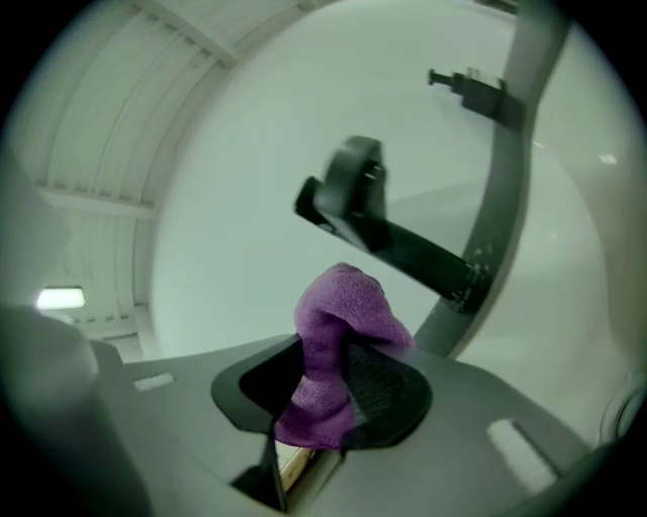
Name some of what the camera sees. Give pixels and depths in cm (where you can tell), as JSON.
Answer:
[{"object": "cloth", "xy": [339, 344], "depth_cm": 9.4}, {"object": "faucet", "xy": [369, 207]}]

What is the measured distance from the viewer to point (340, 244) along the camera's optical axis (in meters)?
0.25

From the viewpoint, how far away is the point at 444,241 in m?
0.19

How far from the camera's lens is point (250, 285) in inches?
13.02

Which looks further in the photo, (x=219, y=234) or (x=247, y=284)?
(x=219, y=234)

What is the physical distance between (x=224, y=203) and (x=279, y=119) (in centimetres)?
28.9

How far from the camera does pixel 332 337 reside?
94 mm

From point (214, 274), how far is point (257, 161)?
346 millimetres

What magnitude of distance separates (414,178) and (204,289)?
630 mm

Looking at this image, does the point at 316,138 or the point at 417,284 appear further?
the point at 316,138

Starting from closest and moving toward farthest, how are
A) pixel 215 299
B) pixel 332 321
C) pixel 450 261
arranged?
pixel 332 321 → pixel 450 261 → pixel 215 299

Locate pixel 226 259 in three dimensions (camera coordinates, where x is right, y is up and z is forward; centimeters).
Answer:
(-26.5, -0.4, 37.5)

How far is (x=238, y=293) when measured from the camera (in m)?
0.35

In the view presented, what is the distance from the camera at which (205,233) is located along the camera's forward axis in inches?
17.28

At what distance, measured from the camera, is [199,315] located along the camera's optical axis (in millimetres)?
448

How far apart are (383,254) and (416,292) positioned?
0.10 m

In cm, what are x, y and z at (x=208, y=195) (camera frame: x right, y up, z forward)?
(-41.6, 22.4, 45.0)

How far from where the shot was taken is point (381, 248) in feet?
0.50
